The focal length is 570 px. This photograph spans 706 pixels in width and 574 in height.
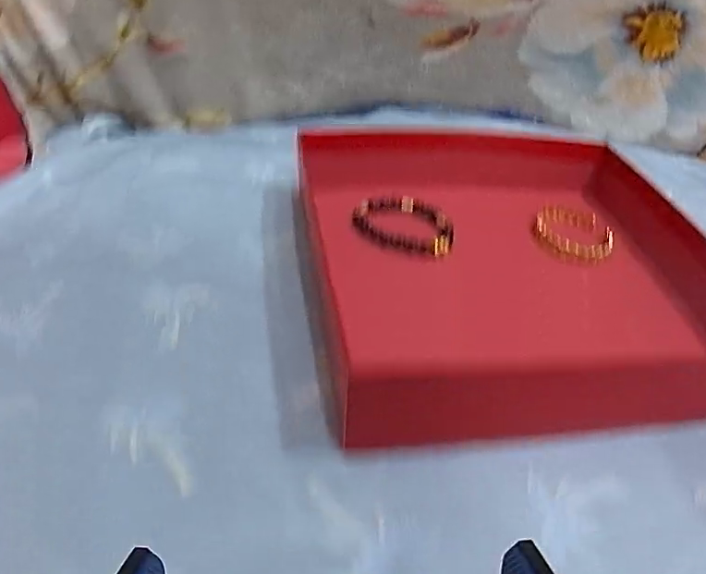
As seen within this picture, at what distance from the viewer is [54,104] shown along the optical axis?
1.718ft

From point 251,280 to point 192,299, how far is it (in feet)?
0.118

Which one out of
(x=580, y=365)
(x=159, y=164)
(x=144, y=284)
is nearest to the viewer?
(x=580, y=365)

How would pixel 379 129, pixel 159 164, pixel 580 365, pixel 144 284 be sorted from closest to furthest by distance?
pixel 580 365, pixel 144 284, pixel 379 129, pixel 159 164

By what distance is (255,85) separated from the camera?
0.522m

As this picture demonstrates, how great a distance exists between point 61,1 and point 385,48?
313 millimetres

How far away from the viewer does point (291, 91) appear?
529 millimetres

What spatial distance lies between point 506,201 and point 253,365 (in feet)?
0.793

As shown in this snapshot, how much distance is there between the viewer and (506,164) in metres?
0.414

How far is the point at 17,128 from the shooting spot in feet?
1.408

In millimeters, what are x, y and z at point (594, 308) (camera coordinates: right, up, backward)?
(143, -8, -316)

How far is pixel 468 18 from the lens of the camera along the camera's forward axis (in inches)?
18.53

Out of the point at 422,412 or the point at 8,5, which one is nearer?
the point at 422,412

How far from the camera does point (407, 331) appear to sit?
0.288 metres

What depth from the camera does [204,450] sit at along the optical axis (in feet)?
0.707

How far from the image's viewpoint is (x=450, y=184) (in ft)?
1.372

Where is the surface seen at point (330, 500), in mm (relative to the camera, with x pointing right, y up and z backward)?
(-8, -78, -199)

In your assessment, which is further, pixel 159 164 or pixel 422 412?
pixel 159 164

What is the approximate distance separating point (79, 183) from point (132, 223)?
0.271ft

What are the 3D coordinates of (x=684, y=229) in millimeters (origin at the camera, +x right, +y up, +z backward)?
(215, 47, -327)

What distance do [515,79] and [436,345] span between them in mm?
347

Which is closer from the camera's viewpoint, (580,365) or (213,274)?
(580,365)

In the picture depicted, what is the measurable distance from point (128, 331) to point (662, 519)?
270mm
